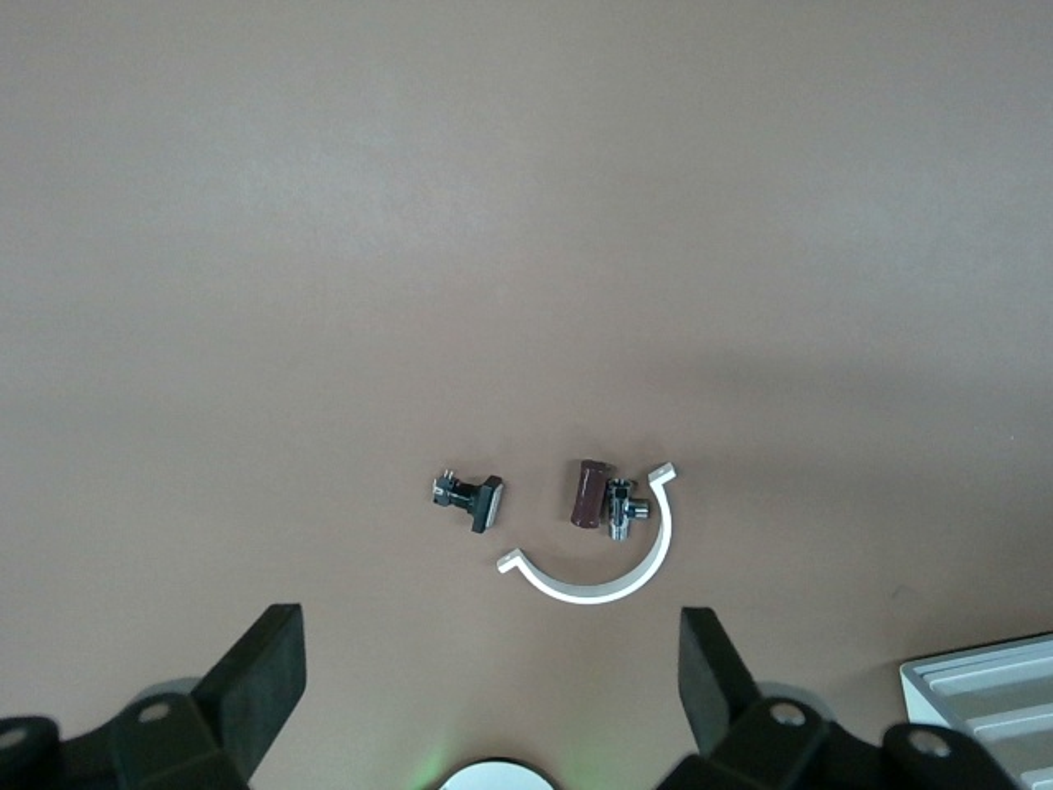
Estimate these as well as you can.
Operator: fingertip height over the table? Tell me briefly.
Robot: The drop is 458 millimetres.
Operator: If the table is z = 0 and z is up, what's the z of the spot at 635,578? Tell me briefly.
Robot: Its height is 18 millimetres.
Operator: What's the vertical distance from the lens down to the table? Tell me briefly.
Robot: The camera is at 605 millimetres.
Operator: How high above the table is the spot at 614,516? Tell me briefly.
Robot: It's 17 millimetres up.
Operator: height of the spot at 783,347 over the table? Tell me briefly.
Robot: It's 0 millimetres up.
